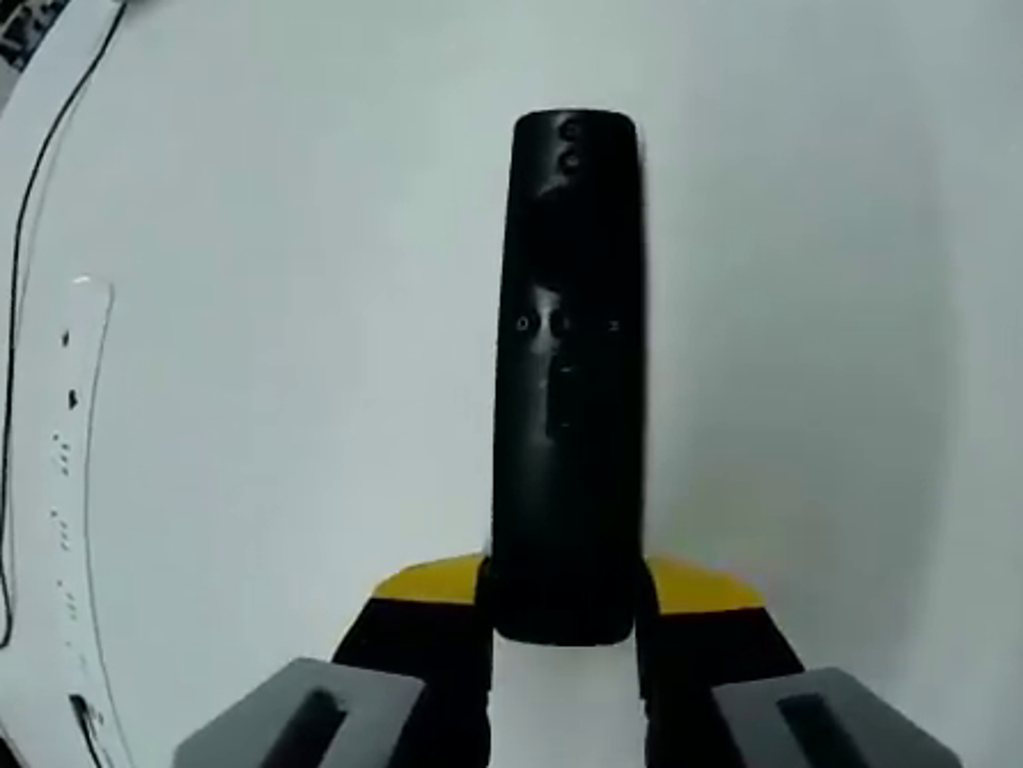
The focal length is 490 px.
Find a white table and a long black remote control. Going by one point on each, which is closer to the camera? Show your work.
White table: pixel (845, 143), depth ≈ 15.5 cm
Long black remote control: pixel (565, 372), depth ≈ 11.6 cm
Compare the depths: 11.6 < 15.5
Closer to the camera: long black remote control
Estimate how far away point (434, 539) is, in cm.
13.3
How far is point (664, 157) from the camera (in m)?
0.156
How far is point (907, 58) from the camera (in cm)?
16.5
